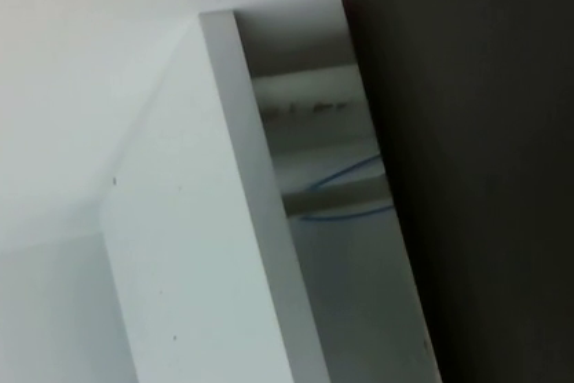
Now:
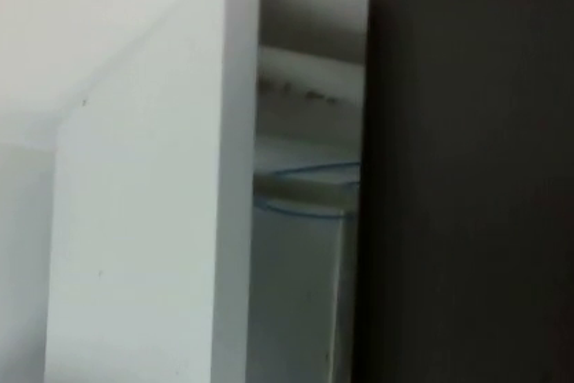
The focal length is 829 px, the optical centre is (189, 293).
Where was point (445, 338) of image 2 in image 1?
[516, 305]
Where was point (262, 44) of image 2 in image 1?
[255, 77]
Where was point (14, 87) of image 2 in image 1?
[45, 189]
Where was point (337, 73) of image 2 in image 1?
[334, 79]
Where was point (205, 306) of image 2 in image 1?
[277, 341]
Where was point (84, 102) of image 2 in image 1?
[113, 182]
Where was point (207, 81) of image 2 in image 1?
[213, 129]
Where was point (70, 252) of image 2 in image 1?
[143, 325]
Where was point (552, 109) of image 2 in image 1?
[544, 52]
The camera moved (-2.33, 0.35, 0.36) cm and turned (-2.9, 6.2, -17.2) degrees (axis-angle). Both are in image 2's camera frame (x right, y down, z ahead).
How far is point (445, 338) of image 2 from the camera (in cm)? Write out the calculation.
Match in image 1: (516, 305)
Lens distortion: small
Corrected for the turn = (516, 305) rotated by (2.9, -6.2, 17.2) degrees = (406, 344)
Shift in x = 406 - 445 = -39 px
Pixels from centre = 406 - 189 = 217 px
Depth = (focal length * move right - pixels from centre * move ahead) / shift = (829 * (-2.33) - 217 * 0.36) / (-39) = (-1931.57 - 78.12) / (-39) = -2009.69 / (-39) = 51.5 cm
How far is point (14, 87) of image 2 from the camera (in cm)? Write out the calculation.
Match in image 1: (45, 189)
Lens distortion: small
Corrected for the turn = (45, 189) rotated by (2.9, -6.2, 17.2) degrees = (-5, 91)
Shift in x = -5 - 14 = -19 px
Pixels from centre = -5 - 189 = -194 px
Depth = (focal length * move right - pixels from centre * move ahead) / shift = (829 * (-2.33) - (-194) * 0.36) / (-19) = (-1931.57 - (-69.84)) / (-19) = -1861.73 / (-19) = 98.0 cm
